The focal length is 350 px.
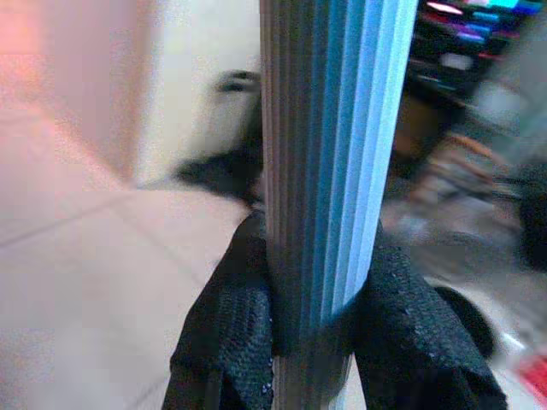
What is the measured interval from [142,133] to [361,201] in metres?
1.061

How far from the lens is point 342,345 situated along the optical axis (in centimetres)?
7.2

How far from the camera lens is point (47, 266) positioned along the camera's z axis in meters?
0.849

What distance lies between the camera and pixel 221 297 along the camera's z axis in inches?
2.47

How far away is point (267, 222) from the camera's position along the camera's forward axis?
6.6 centimetres

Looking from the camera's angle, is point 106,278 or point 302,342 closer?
point 302,342

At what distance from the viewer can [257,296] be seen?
6.4 cm

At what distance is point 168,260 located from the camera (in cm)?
95.8

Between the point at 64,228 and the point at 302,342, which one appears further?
the point at 64,228

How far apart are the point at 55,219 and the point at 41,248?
0.300 ft

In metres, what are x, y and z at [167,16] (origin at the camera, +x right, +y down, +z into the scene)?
(-0.274, -0.477, 0.868)

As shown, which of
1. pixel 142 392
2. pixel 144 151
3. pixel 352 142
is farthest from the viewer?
pixel 144 151

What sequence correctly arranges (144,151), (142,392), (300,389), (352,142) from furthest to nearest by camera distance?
(144,151) → (142,392) → (300,389) → (352,142)

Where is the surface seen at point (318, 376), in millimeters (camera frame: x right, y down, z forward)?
(10, 39, 77)

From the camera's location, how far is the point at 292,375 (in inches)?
3.09

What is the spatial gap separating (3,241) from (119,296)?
318 millimetres

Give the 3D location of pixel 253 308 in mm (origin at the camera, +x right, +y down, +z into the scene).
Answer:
(-4, 19, 61)

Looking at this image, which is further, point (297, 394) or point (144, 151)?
point (144, 151)

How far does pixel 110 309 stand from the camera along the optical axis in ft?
2.738

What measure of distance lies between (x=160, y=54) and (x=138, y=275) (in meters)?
0.591

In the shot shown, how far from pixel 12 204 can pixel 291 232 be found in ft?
3.618

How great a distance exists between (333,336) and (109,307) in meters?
0.901

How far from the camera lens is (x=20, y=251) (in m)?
0.849
